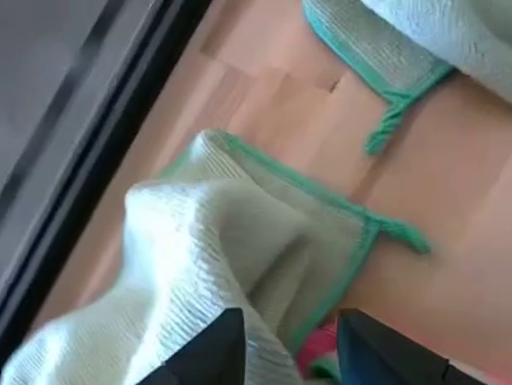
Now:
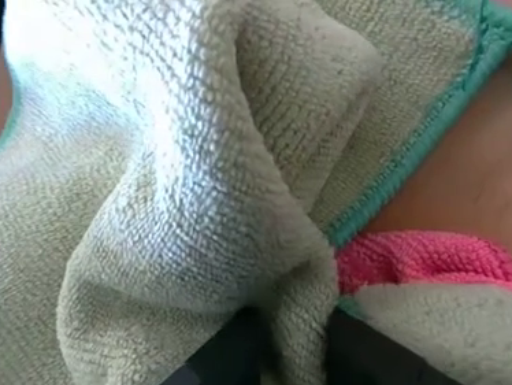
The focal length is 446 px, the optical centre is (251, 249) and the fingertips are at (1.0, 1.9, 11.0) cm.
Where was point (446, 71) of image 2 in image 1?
[354, 241]
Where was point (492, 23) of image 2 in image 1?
[368, 220]
